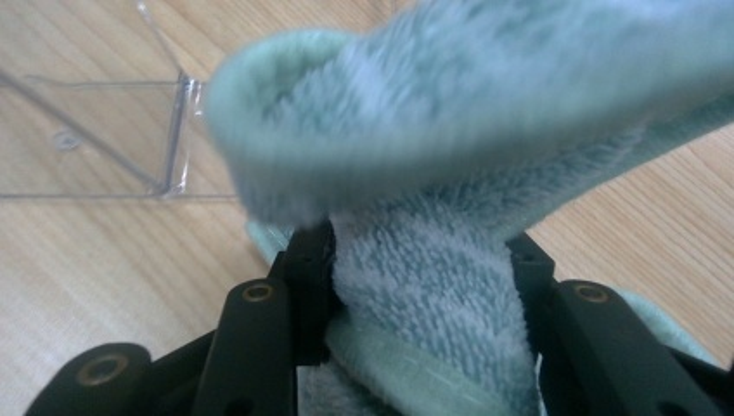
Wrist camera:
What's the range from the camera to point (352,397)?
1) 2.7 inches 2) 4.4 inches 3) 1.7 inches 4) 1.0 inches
1
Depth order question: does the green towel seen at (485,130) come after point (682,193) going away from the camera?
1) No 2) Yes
1
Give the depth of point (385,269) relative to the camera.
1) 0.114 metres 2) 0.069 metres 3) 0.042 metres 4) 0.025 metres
2
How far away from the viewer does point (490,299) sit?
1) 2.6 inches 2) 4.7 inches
1
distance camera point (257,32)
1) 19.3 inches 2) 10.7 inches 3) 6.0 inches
3
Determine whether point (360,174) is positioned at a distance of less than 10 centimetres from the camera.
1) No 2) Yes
2
